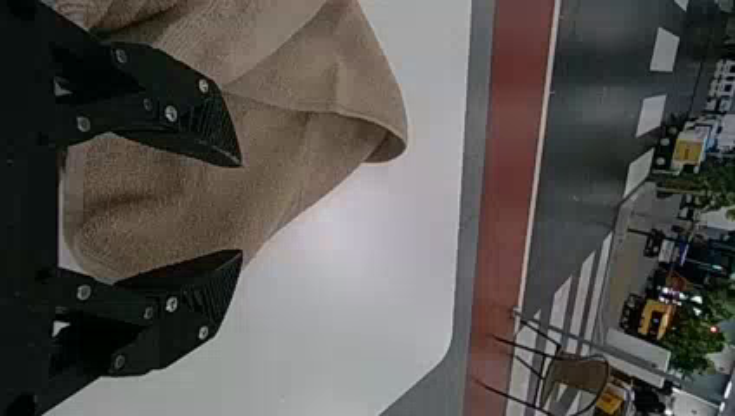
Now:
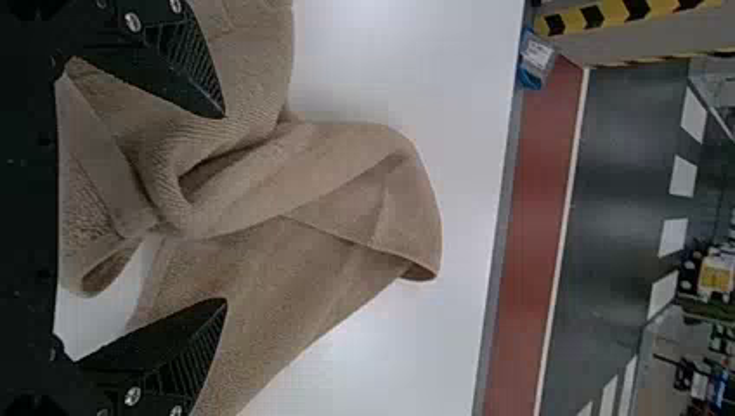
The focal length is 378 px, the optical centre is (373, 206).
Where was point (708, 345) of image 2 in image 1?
[676, 215]
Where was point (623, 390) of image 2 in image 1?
[599, 263]
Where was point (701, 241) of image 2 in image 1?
[677, 117]
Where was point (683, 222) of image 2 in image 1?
[662, 99]
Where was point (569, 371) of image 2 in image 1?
[551, 252]
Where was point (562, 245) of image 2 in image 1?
[542, 133]
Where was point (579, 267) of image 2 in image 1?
[559, 154]
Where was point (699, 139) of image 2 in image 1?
[683, 6]
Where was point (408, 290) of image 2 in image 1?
[377, 175]
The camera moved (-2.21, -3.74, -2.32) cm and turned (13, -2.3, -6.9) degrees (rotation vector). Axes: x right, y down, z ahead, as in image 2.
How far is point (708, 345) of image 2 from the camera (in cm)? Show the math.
Same point in image 1: (676, 215)
Lens distortion: small
Without the rotation = (676, 215) rotated by (-13, 2.3, 6.9) degrees = (707, 346)
Shift in x = 707 - 708 = -1 px, too small to triangulate
Estimated depth ≈ 715.7 cm
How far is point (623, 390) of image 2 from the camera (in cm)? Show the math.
Same point in image 1: (599, 263)
Lens distortion: small
Without the rotation = (599, 263) rotated by (-13, 2.3, 6.9) degrees = (623, 390)
Shift in x = 623 - 623 = 0 px, too small to triangulate
Estimated depth ≈ 505.2 cm
